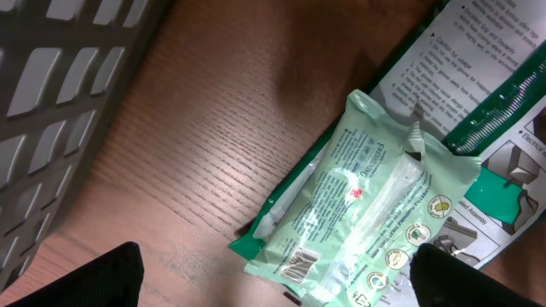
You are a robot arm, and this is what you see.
what depth is the spot at pixel (516, 50) at
I need it in meters. Format: JSON
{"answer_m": 0.15}
Roughly how far is the spot at pixel (310, 271) from the pale-green packet at (365, 218) in the actual scene? I need it in meters. Format: JSON
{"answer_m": 0.05}
How much is the distance from the spot at pixel (308, 251) to the spot at pixel (411, 88)? I need it in meters. Format: JSON
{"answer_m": 0.11}
How much extra depth does the spot at pixel (100, 138) have over the pale-green packet at (365, 218)? I need it in meters. Format: JSON
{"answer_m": 0.03}
